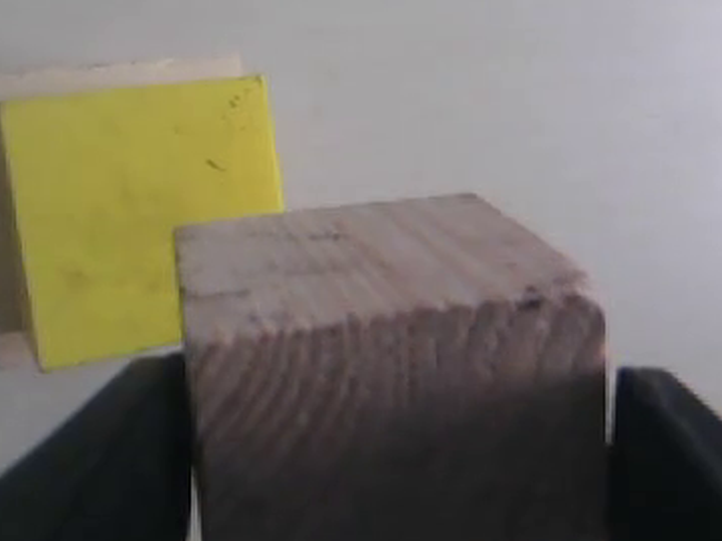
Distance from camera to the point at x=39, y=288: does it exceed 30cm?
no
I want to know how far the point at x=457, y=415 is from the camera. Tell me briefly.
Estimated at 10.6cm.
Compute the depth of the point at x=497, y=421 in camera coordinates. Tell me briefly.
Somewhere near 10.9cm.
